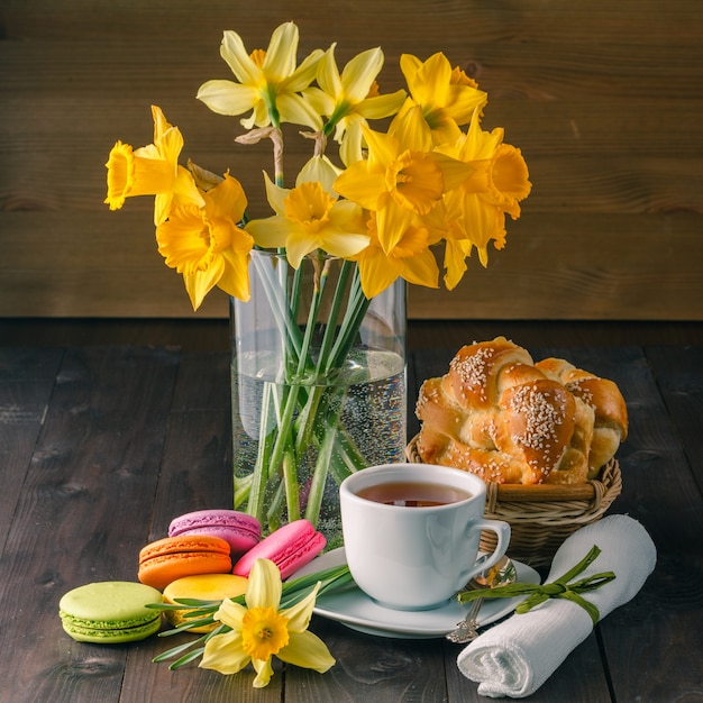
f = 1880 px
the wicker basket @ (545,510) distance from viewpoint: 1.27m.
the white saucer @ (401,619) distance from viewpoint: 1.20m.
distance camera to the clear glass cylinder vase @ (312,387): 1.27m.
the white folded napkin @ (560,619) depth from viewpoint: 1.17m.
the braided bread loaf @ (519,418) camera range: 1.28m.
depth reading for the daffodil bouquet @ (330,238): 1.18m.
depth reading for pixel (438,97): 1.20m.
